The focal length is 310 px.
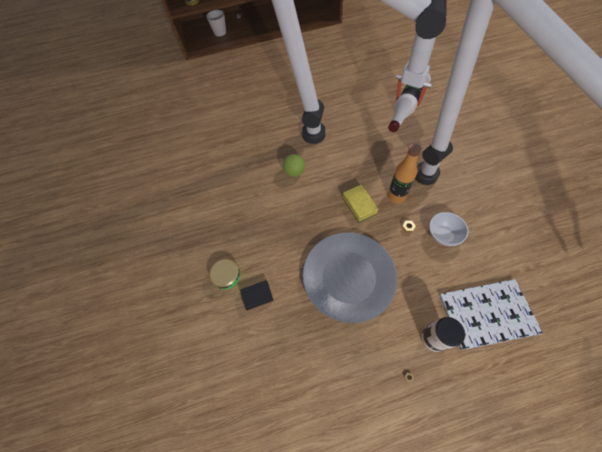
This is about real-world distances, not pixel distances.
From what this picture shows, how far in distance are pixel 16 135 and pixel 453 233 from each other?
169.5cm

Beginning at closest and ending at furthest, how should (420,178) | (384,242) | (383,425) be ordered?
1. (383,425)
2. (384,242)
3. (420,178)

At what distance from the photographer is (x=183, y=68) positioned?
139.2 centimetres

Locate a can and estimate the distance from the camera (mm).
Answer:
[225,273], 899 mm

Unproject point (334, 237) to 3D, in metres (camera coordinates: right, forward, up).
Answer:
(0.102, 0.944, -0.035)

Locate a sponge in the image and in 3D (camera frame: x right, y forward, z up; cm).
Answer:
[360,203], at (18.5, 97.7, 7.0)

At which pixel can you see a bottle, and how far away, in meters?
(405, 105), 0.909 meters

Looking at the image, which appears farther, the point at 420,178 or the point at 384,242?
the point at 420,178

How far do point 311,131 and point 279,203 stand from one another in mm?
291

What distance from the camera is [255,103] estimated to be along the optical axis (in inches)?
49.63

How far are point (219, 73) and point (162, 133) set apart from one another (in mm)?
384

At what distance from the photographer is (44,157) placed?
1.197 metres

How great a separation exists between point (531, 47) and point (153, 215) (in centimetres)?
165.1

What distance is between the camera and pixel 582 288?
0.852 m

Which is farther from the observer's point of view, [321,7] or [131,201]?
[321,7]

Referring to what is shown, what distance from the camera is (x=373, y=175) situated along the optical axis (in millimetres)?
1064

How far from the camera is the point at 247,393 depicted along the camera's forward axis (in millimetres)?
787

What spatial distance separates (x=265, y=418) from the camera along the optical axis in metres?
0.760

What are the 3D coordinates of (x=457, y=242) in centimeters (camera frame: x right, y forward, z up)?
(46.0, 91.3, -4.7)

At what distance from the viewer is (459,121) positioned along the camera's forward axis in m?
1.151
